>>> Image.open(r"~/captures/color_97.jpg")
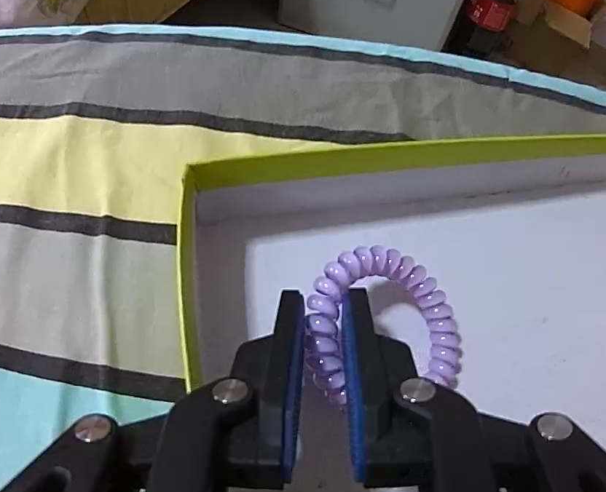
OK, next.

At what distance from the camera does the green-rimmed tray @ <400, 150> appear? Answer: 13.9 cm
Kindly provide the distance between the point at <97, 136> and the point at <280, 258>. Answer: 8.9 cm
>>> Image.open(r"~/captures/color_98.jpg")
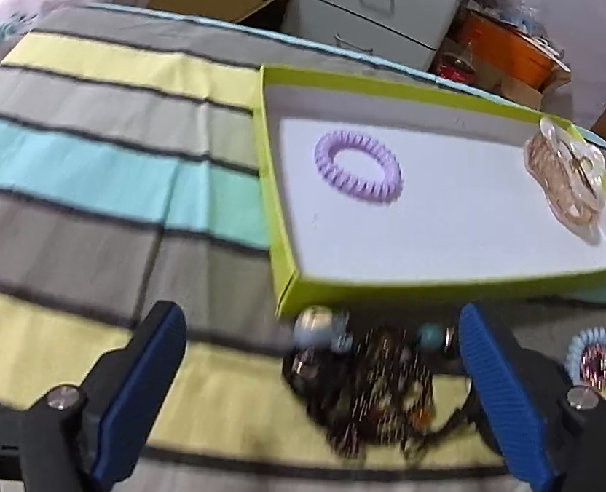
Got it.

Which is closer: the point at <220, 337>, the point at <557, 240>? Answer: the point at <220, 337>
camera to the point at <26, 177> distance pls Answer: 20.0 cm
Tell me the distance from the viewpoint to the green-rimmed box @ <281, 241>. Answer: 18.7 cm
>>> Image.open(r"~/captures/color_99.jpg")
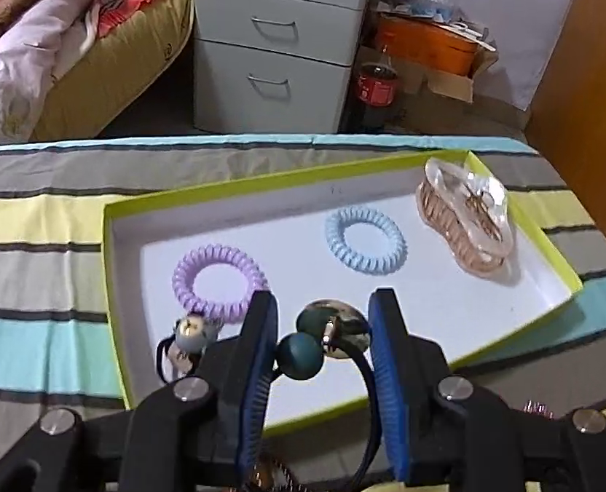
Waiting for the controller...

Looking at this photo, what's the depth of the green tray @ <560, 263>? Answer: 27.3 cm
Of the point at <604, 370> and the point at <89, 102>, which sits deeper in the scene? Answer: the point at <89, 102>
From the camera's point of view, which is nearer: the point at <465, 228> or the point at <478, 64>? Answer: the point at <465, 228>
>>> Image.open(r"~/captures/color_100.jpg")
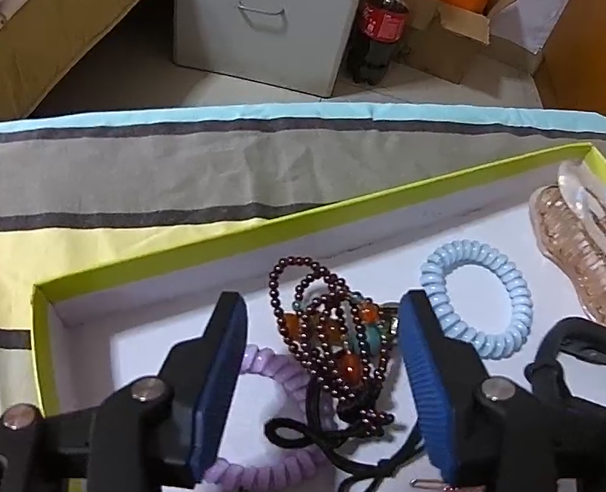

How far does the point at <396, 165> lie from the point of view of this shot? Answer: 21.9 cm
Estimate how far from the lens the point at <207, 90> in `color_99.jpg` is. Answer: 106.3 cm
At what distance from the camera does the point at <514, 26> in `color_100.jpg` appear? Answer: 115.0 cm
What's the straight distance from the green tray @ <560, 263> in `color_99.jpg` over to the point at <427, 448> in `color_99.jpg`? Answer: 25.5 cm
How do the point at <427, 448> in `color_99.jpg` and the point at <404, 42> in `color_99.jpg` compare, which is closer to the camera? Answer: the point at <427, 448> in `color_99.jpg`
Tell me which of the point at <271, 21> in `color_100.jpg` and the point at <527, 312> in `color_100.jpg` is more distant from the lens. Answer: the point at <271, 21> in `color_100.jpg`
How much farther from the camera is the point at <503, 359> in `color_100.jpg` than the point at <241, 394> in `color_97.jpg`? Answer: 8.8 cm
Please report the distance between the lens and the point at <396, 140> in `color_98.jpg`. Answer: 29.1 cm
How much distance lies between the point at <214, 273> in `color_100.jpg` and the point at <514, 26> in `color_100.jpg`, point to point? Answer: 138.5 cm
